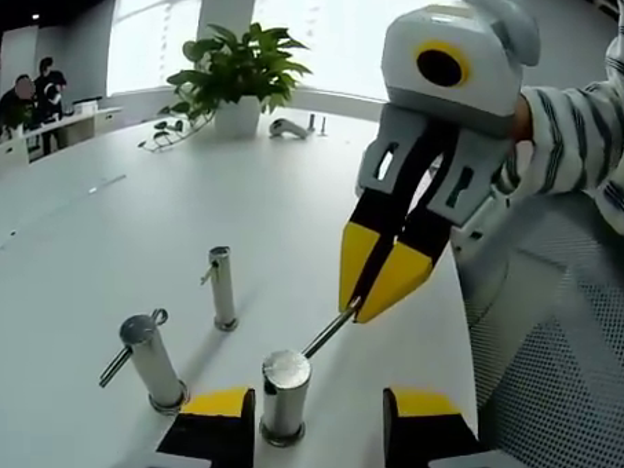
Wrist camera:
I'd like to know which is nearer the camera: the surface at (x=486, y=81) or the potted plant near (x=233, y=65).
the surface at (x=486, y=81)
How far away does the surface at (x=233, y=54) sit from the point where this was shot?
about 698 mm
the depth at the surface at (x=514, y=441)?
about 124 mm
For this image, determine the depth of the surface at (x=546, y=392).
about 130 mm
